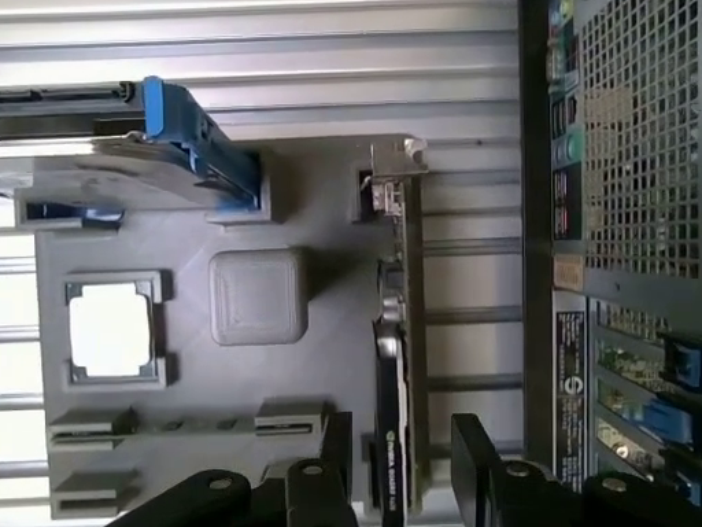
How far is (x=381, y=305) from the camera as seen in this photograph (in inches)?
9.48

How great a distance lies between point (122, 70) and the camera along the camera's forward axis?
31.1cm

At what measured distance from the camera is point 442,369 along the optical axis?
1.020 ft

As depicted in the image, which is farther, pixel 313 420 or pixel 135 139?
pixel 313 420

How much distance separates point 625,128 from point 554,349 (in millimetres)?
130

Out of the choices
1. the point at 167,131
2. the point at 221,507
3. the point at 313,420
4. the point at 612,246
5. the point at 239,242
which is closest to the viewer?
the point at 221,507

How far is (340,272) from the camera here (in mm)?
306

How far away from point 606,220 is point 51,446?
296 mm

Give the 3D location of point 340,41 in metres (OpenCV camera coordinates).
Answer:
(-0.006, -0.126, 0.307)

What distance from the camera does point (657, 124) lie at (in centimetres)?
18.5

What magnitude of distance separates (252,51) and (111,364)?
0.626 feet

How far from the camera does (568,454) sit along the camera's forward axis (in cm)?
29.2

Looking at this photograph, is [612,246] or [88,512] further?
[88,512]

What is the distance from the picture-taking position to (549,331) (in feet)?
0.959

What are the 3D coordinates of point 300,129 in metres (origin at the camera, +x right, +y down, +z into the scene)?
(-0.028, -0.076, 0.309)

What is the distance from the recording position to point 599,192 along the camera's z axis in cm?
23.4

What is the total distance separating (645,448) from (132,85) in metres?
0.217

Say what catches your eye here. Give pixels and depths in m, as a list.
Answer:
- gpu [391, 367]: 0.230 m
- tray [269, 221]: 0.283 m
- hard drive [55, 154]: 0.160 m
- square silver CPU chip [110, 328]: 0.292 m
